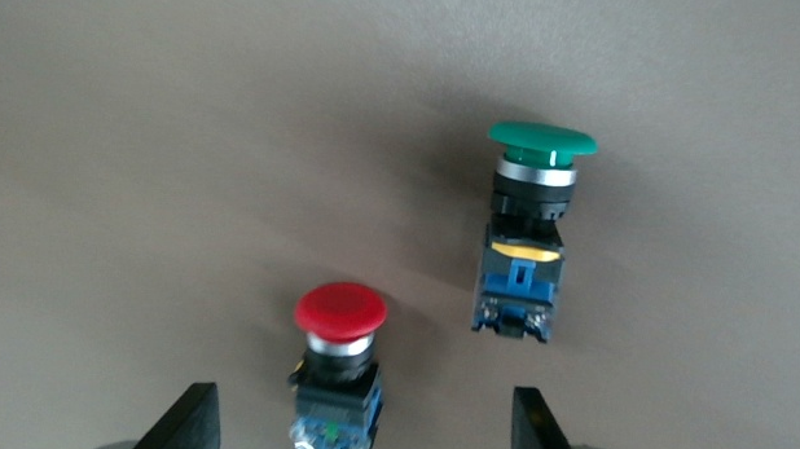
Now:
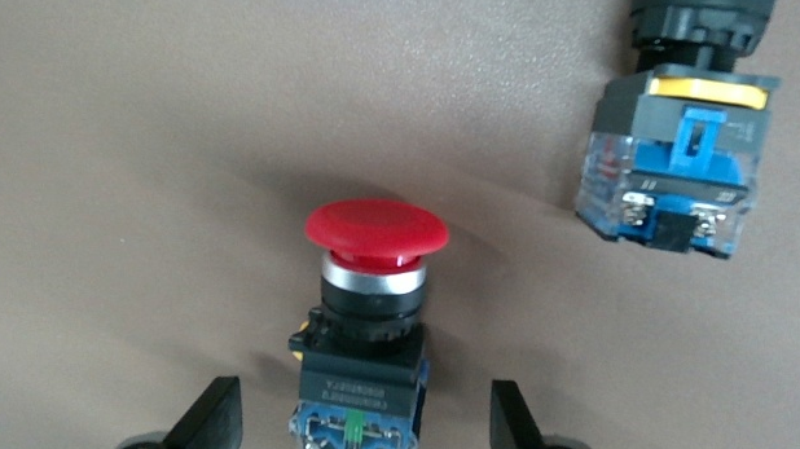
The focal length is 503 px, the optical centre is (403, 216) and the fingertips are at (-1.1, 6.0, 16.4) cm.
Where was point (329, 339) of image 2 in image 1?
[313, 378]
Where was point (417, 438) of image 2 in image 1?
[372, 438]
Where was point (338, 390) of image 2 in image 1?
[319, 410]
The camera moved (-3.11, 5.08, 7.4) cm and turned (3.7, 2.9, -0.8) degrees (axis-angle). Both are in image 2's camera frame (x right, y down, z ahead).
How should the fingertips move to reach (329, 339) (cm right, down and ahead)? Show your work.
In image 1: (313, 378)
Lens distortion: small
With the camera's turn undone = (313, 378) rotated by (-3.7, -2.9, 0.8) degrees = (281, 415)
Disparity in y = 415 - 339 = 76 px
Pixels from centre = 415 - 216 = 199 px
Depth = (focal length * move down - pixels from centre * move ahead) / disparity = (503 * 5.08 - 199 * 7.4) / 76 = (2555.24 - 1472.6) / 76 = 1082.64 / 76 = 14.2 cm
Right of the camera = (x - centre x) * depth / focal length = (329 - 403) * 14.2 / 503 = -2.1 cm
Down from the camera = (y - centre y) * depth / focal length = (339 - 216) * 14.2 / 503 = 3.5 cm
From the fingertips = (right, down, depth) - fingertips = (-2.1, 3.5, 14.2) - (-1.1, 6.0, 16.4) = (-1.0, -2.5, -2.2) cm
Between the fingers? no
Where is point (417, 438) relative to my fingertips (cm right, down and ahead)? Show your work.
In image 1: (372, 438)
Lens distortion: small
With the camera's turn undone = (372, 438) rotated by (-3.7, -2.9, 0.8) degrees = (341, 479)
Disparity in x = 341 - 417 = -76 px
Pixels from centre = 341 - 403 = -62 px
Depth = (focal length * move right - pixels from centre * move ahead) / disparity = (503 * (-3.11) - (-62) * 7.4) / (-76) = (-1564.33 - (-458.8)) / (-76) = -1105.53 / (-76) = 14.5 cm
Right of the camera = (x - centre x) * depth / focal length = (417 - 403) * 14.5 / 503 = 0.4 cm
Down from the camera = (y - centre y) * depth / focal length = (438 - 216) * 14.5 / 503 = 6.4 cm
From the fingertips = (right, down, depth) - fingertips = (0.4, 6.4, 14.5) - (-1.1, 6.0, 16.4) = (1.5, 0.4, -1.9) cm
Between the fingers? yes
